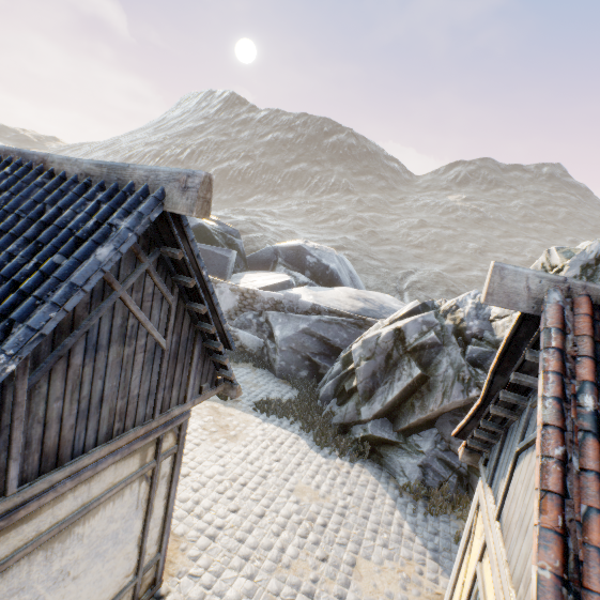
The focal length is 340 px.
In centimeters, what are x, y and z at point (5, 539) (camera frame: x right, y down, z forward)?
(-256, 208, 314)

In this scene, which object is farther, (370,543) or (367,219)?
(367,219)

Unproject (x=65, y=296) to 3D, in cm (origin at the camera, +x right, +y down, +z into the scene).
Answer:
(-173, -3, 257)

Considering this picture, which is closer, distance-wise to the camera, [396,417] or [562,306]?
[562,306]

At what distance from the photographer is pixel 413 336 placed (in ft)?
35.7

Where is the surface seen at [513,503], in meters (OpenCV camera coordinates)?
(2.21, 2.09, 3.56)

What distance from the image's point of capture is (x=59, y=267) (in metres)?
2.81

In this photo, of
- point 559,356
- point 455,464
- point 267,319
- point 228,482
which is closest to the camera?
point 559,356

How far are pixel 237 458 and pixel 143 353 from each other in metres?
5.96

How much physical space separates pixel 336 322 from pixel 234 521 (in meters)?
9.01

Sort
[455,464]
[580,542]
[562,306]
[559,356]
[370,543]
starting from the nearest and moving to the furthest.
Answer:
[580,542] < [559,356] < [562,306] < [370,543] < [455,464]

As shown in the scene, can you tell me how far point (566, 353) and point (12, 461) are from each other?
4.46m

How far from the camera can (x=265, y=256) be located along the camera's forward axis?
1048 inches

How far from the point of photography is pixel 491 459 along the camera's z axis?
4753mm

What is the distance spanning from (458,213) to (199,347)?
82.1 m

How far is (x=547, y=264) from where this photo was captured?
10.0 meters

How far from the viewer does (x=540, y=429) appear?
7.16ft

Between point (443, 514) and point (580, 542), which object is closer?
point (580, 542)

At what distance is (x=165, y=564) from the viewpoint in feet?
19.7

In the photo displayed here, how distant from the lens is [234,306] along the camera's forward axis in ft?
55.9

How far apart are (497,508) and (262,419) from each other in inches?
314

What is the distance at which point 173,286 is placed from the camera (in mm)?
4199

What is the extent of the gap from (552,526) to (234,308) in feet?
52.1
